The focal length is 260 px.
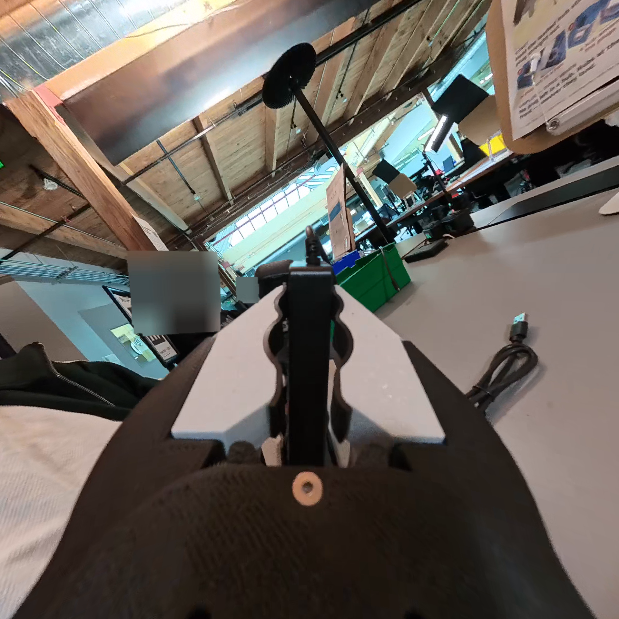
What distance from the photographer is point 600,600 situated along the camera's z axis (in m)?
0.106

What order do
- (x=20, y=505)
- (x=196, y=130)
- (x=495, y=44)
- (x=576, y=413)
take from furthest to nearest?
(x=196, y=130)
(x=495, y=44)
(x=20, y=505)
(x=576, y=413)

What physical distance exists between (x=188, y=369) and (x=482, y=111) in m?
2.298

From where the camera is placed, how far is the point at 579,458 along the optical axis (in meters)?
0.148

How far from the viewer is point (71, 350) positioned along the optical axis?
3.444 m

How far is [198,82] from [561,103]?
2.622 m

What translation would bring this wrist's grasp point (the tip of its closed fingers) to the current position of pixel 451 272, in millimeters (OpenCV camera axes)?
(283, -58, 365)

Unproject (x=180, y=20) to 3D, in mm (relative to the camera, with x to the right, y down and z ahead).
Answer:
(-941, -2098, 1888)

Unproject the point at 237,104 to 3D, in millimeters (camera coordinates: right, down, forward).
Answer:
(-1018, -2877, 3652)

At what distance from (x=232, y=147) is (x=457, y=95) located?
4213mm

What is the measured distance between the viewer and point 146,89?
6.522 ft

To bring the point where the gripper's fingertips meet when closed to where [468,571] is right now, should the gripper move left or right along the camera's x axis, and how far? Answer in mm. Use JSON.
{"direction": "right", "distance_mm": 25}

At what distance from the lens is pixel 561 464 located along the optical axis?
15.1 centimetres

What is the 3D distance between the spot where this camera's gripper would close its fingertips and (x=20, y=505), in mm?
282

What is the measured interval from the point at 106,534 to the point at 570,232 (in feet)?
1.747

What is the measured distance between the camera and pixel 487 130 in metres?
1.728

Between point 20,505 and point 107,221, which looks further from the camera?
point 107,221

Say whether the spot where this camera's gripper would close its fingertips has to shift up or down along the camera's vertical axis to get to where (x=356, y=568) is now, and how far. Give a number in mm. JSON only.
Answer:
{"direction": "down", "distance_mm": 55}

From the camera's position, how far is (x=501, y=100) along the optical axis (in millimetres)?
377

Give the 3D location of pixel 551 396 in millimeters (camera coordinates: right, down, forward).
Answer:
(175, 63, 188)

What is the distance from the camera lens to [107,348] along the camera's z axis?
156.51 inches

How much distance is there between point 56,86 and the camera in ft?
5.929

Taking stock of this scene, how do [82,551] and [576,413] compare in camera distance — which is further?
[576,413]

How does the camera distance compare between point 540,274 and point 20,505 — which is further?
point 540,274

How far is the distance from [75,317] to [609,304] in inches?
202.35

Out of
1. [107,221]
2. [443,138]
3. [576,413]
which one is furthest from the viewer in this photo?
[443,138]

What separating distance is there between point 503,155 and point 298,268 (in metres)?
2.269
